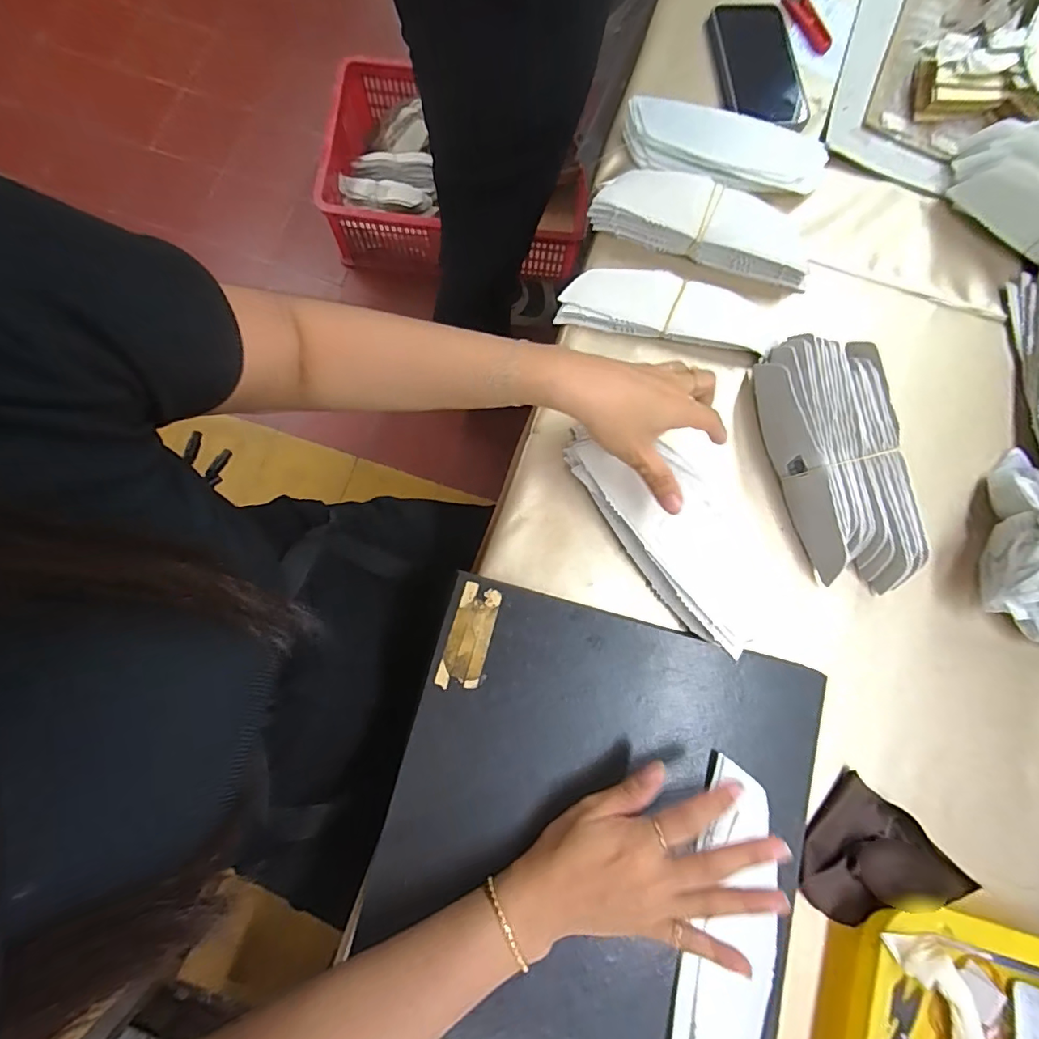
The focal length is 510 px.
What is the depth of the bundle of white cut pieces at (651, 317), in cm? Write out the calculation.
Edge pixels: (560, 293), (774, 326)
Actual size ~ 20.2 cm
Size in the image = sqrt((774 - 560)**2 + (326 - 293)**2) = 217 px
Depth = focal length * actual size / size in the image = 510 * 20.2 / 217 = 47.5 cm
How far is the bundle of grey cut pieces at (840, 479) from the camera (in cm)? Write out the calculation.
Edge pixels: (803, 334), (876, 595)
Actual size ~ 23.0 cm
Size in the image = sqrt((876 - 803)**2 + (595 - 334)**2) = 271 px
Depth = focal length * actual size / size in the image = 510 * 23.0 / 271 = 43.3 cm
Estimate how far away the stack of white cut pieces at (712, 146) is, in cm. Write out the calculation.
Edge pixels: (623, 126), (824, 170)
Actual size ~ 20.4 cm
Size in the image = sqrt((824 - 623)**2 + (170 - 126)**2) = 206 px
Depth = focal length * actual size / size in the image = 510 * 20.4 / 206 = 50.5 cm
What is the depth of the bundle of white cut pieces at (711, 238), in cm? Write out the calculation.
Edge pixels: (595, 195), (807, 263)
Actual size ~ 20.9 cm
Size in the image = sqrt((807 - 595)**2 + (263 - 195)**2) = 223 px
Depth = focal length * actual size / size in the image = 510 * 20.9 / 223 = 47.8 cm
